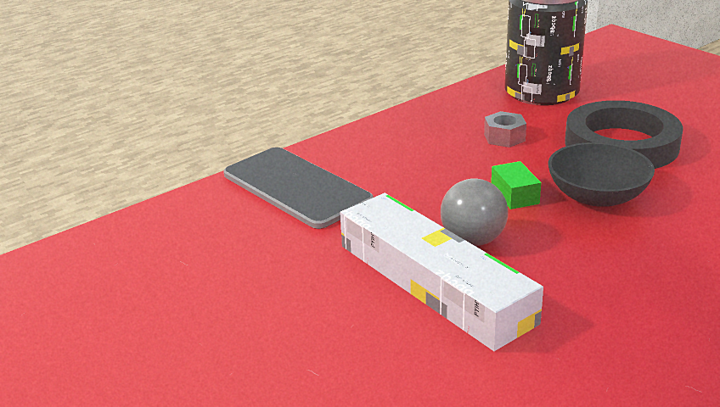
how wide the nut is, in centimetres? Digits only.
Answer:
4.2
The roll of tape or the ball, which one's closer?
Answer:
ball
What is the direct line distance between the bowl at column 600, row 173 and the nut at column 505, row 129, in centimetres? Digits only.
Answer:
11.0
